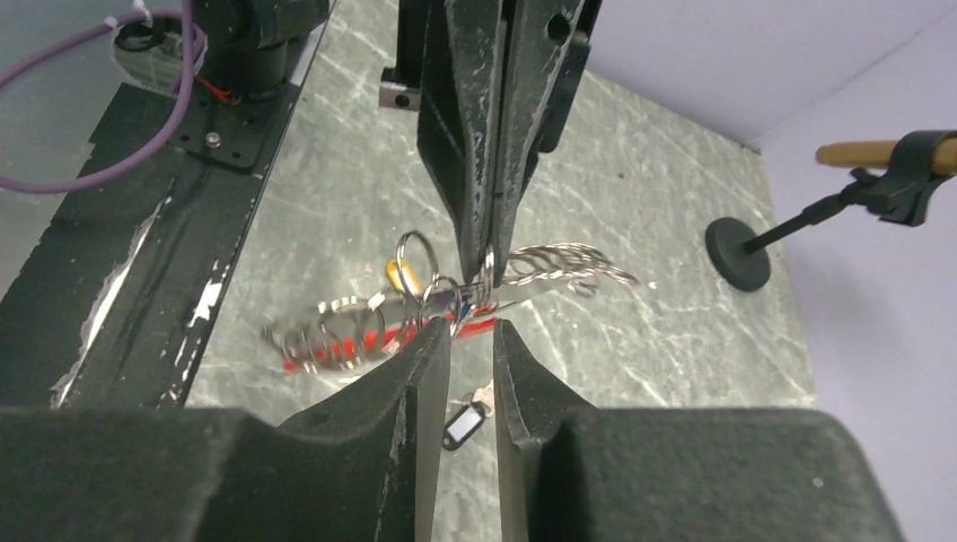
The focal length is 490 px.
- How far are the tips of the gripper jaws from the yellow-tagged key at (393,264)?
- 310 millimetres
